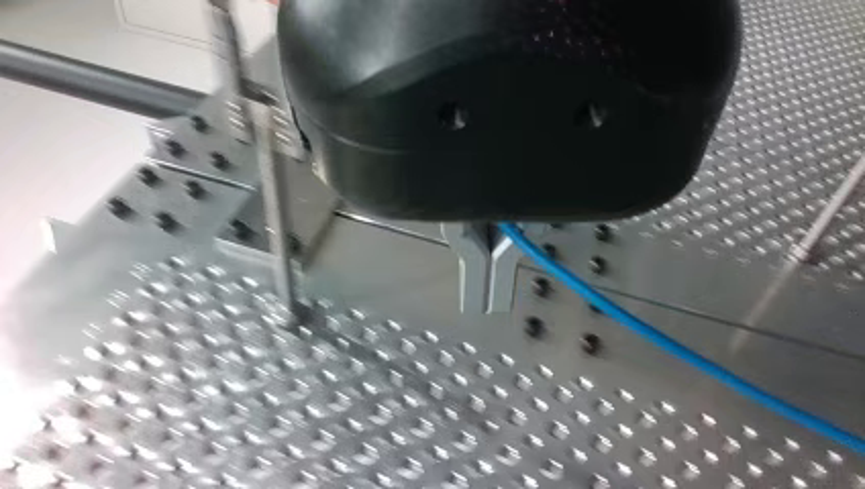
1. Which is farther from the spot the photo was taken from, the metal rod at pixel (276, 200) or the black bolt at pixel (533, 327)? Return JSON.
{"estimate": "black bolt"}
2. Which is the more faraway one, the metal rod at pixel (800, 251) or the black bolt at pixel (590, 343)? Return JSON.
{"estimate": "metal rod"}
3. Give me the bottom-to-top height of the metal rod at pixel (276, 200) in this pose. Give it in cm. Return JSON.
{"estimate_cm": 11.9}
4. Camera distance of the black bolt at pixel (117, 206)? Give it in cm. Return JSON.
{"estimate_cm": 35.1}
